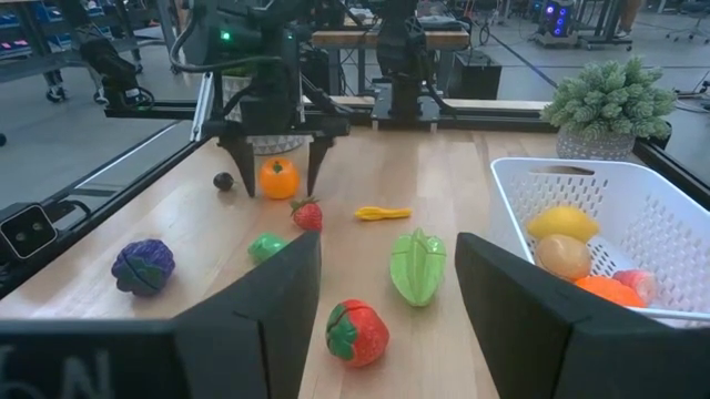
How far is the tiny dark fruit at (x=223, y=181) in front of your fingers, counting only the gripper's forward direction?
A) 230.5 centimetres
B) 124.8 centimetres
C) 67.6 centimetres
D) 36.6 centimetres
D
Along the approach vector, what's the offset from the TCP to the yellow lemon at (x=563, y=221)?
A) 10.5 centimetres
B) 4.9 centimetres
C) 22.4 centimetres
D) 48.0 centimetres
C
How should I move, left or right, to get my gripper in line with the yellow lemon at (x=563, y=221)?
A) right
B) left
A
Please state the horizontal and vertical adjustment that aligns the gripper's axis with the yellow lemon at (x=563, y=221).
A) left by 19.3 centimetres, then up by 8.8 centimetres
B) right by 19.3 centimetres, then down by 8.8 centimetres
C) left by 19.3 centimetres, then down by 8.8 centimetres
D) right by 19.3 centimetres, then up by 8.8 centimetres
B
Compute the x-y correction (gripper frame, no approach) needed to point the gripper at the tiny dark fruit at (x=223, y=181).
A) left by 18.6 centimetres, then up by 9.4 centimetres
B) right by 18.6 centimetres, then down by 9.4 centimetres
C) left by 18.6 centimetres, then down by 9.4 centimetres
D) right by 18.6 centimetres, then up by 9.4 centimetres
C
